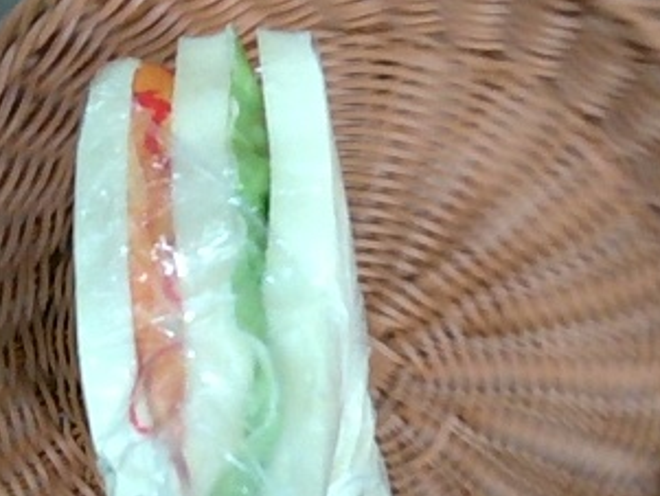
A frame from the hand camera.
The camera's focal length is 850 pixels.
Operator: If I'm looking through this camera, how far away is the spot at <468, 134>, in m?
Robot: 0.27 m.
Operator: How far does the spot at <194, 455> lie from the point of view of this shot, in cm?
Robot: 12 cm.
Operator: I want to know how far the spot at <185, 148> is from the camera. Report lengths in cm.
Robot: 14 cm.
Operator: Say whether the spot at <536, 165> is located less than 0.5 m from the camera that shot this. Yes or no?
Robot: Yes.
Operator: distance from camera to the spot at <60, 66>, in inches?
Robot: 10 in.
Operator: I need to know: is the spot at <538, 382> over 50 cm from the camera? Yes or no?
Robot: No.
